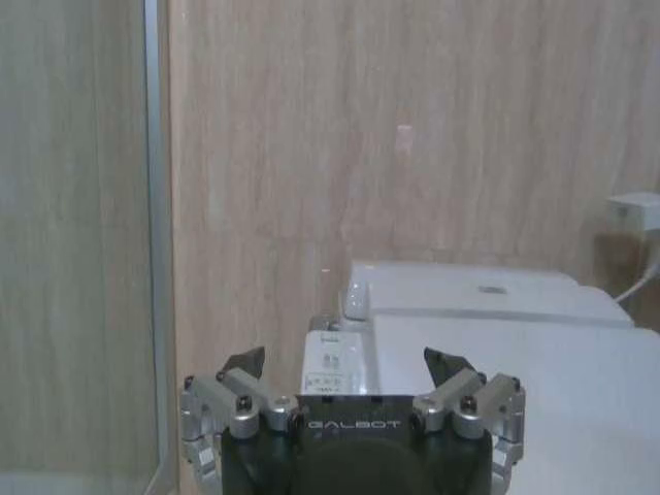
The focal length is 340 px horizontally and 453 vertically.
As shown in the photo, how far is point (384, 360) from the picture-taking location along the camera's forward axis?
15.70 inches

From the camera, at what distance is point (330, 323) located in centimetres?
59.6

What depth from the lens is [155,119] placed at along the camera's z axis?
671 mm

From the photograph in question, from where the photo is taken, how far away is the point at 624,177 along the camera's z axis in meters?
0.76

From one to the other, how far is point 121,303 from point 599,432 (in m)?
0.84

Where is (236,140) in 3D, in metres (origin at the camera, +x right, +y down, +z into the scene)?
(-0.209, -0.179, 0.715)

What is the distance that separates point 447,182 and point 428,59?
7.86 inches

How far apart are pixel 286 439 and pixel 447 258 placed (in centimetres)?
70.1

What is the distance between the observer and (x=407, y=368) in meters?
0.39

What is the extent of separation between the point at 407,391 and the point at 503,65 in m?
0.61

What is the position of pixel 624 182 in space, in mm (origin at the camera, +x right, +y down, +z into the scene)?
(654, -120, 758)

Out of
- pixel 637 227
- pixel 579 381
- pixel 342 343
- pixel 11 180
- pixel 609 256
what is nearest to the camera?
pixel 579 381

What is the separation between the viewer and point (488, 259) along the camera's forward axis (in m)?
0.77

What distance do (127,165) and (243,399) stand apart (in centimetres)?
72.1

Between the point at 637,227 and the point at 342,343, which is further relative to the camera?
the point at 637,227

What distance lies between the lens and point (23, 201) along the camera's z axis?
0.71 meters

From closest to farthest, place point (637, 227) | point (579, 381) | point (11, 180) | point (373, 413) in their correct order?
point (373, 413)
point (579, 381)
point (637, 227)
point (11, 180)

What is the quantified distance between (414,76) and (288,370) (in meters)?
0.56

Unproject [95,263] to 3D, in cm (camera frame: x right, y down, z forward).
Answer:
(-52.2, 1.7, 73.0)

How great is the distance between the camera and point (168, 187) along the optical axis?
0.71 metres

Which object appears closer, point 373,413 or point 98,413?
point 373,413

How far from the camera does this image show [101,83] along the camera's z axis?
27.24 inches
